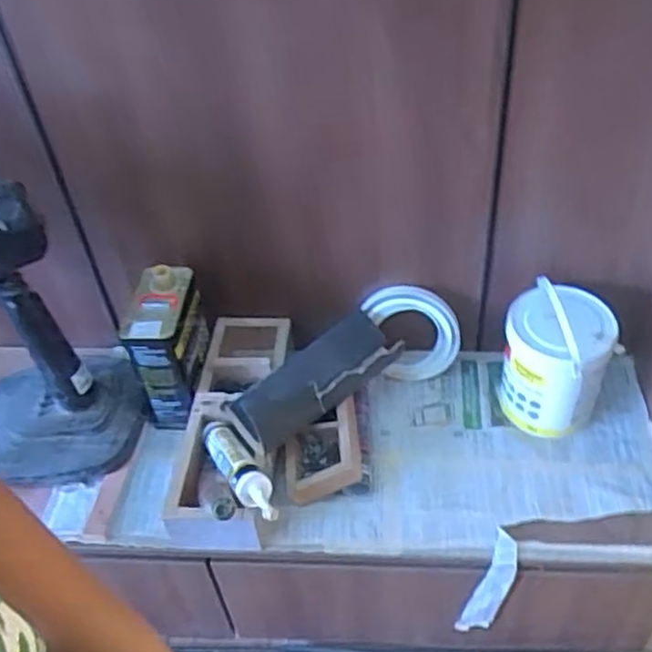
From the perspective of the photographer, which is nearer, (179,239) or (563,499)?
(563,499)

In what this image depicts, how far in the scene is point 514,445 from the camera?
3.986 ft

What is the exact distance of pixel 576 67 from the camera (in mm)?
1031

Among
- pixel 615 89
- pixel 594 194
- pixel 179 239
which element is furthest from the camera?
pixel 179 239

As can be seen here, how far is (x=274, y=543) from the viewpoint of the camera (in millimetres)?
1129

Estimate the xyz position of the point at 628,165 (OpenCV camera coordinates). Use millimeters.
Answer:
(492, -261, 1108)

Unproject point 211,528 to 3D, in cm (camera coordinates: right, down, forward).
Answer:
(-17.6, 31.5, 114.2)

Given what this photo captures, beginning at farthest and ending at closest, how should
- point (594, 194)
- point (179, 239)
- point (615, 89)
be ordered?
point (179, 239)
point (594, 194)
point (615, 89)

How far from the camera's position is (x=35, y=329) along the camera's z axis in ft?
3.859

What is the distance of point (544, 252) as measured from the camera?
1234 mm

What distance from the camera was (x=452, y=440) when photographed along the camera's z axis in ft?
4.027

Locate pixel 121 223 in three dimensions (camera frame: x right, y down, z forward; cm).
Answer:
(-36.8, -18.7, 130.4)

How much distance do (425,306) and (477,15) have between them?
50.5 cm

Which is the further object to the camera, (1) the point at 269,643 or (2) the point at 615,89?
(1) the point at 269,643

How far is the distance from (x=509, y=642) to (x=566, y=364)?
0.588 m

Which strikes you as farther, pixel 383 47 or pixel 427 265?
pixel 427 265

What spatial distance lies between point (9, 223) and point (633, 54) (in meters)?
0.920

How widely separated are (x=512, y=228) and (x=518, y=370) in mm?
263

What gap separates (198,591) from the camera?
138.4cm

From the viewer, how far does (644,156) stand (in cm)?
108.8

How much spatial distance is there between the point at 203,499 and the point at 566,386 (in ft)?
1.926

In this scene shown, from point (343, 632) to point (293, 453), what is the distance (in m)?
0.401

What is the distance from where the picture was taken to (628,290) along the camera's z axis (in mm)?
1166
